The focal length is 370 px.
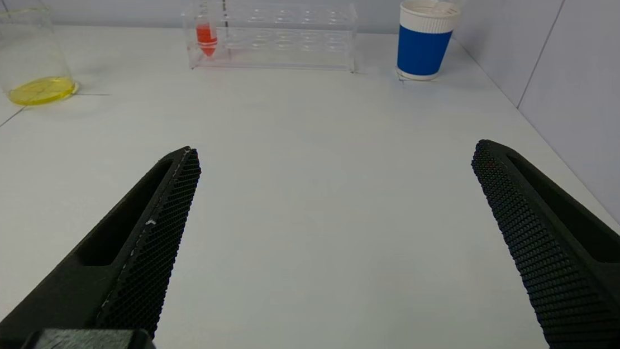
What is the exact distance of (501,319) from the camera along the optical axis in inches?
9.10

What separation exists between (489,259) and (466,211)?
1.94 inches

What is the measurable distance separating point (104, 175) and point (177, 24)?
44.0 centimetres

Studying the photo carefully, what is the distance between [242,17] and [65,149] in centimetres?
40.8

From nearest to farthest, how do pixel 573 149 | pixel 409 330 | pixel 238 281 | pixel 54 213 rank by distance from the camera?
pixel 409 330, pixel 238 281, pixel 54 213, pixel 573 149

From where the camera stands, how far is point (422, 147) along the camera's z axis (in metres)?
0.38

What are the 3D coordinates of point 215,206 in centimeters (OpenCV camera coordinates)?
(-7.8, 2.7, 30.3)

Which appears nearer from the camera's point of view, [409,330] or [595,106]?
[409,330]

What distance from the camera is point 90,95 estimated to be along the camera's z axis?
0.45 meters

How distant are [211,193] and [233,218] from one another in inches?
1.46

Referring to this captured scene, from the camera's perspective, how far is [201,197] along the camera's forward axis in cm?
31.1

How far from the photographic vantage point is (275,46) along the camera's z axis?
0.54 meters

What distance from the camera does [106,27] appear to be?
0.65 meters

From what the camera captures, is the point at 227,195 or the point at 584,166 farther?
the point at 584,166

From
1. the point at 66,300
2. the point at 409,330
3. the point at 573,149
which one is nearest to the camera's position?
the point at 66,300

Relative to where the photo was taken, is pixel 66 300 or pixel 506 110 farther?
pixel 506 110

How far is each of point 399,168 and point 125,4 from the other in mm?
592

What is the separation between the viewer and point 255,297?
23.9cm

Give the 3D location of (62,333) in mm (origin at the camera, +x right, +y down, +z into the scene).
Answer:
(-42, 27, 62)

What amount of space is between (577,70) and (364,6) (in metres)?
0.39

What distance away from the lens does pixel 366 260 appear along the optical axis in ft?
0.87

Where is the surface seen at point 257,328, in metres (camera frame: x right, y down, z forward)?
(-0.032, 0.094, 0.223)

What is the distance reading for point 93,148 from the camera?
36.2 centimetres
